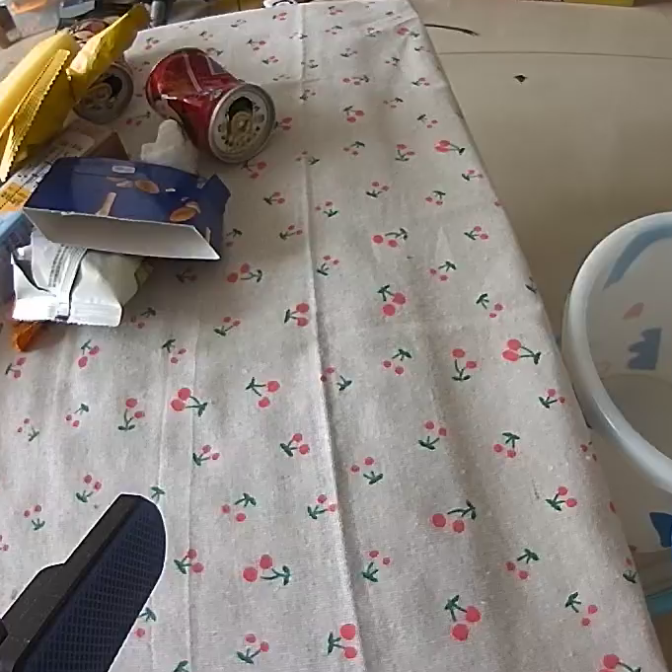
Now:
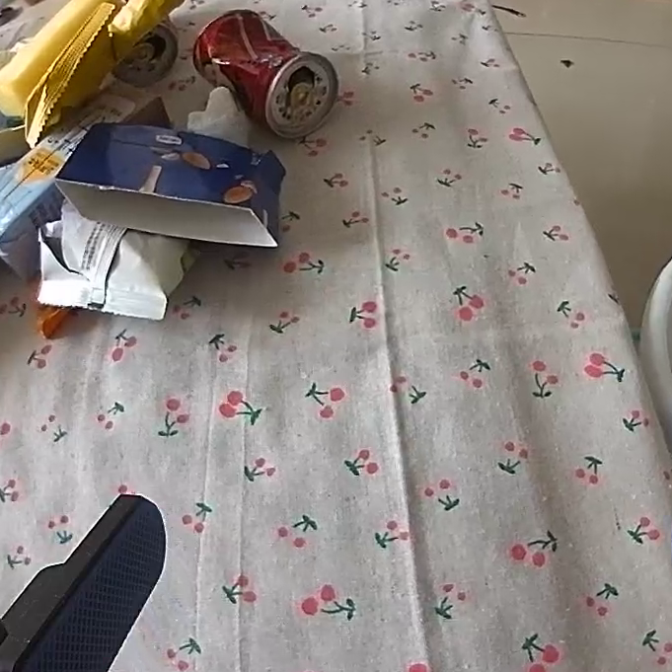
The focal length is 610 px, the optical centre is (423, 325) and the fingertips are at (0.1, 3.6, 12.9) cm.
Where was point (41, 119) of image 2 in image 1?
[10, 156]
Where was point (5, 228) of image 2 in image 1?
out of view
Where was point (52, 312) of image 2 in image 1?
[25, 327]
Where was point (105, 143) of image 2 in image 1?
[68, 175]
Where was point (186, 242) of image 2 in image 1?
[139, 259]
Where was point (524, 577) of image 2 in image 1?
[444, 543]
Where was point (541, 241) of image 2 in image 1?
[462, 241]
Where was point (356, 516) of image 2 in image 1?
[290, 492]
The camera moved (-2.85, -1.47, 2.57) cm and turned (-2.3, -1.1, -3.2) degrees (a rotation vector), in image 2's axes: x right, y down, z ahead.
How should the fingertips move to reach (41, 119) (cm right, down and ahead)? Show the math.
In image 1: (10, 156)
Lens distortion: too large to triangulate
Depth: about 22.7 cm
Right of the camera: about -17.4 cm
Down from the camera: about -9.4 cm
From the fingertips = (right, down, depth) - fingertips = (-17.4, -9.4, 22.7) - (0.1, 3.6, 12.9) = (-17.5, -13.0, 9.8) cm
Between the fingers? no
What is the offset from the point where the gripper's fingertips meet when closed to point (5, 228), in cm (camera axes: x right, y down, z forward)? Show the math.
In image 1: out of view, so can't triangulate
Depth: about 23.9 cm
Right of the camera: about -20.0 cm
Down from the camera: about -4.7 cm
From the fingertips = (right, down, depth) - fingertips = (-20.0, -4.7, 23.9) - (0.1, 3.6, 12.9) = (-20.1, -8.3, 11.0) cm
Between the fingers? no
